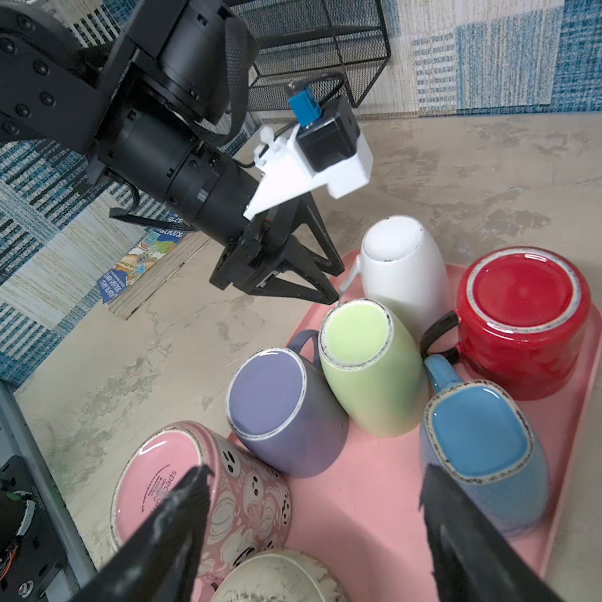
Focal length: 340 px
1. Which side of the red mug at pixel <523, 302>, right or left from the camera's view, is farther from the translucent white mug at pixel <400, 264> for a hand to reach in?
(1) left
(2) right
(2)
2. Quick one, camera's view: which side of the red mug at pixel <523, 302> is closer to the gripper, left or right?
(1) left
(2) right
(1)
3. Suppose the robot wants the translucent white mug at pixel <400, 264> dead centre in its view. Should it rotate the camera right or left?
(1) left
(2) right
(2)
